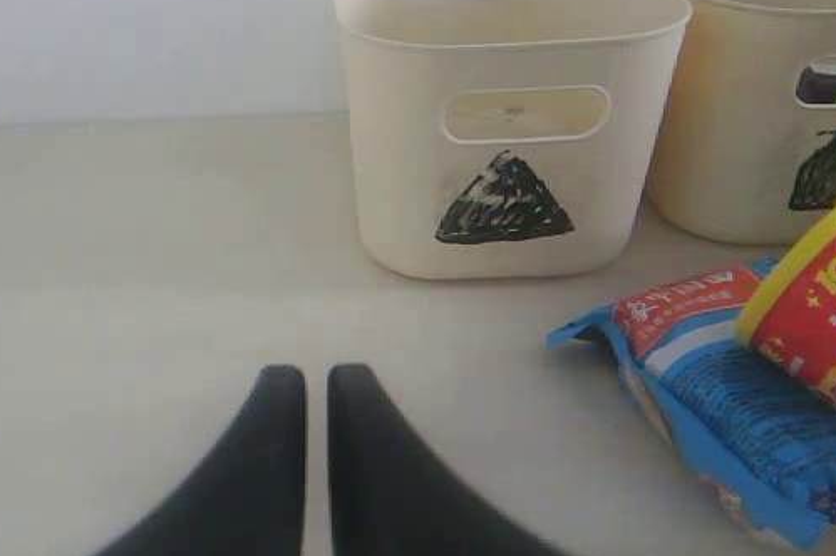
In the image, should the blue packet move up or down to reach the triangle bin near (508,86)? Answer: Up.
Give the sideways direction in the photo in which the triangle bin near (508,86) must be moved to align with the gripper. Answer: Left.
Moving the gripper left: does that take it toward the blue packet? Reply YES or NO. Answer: NO.
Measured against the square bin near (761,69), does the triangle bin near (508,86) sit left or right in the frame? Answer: Left.
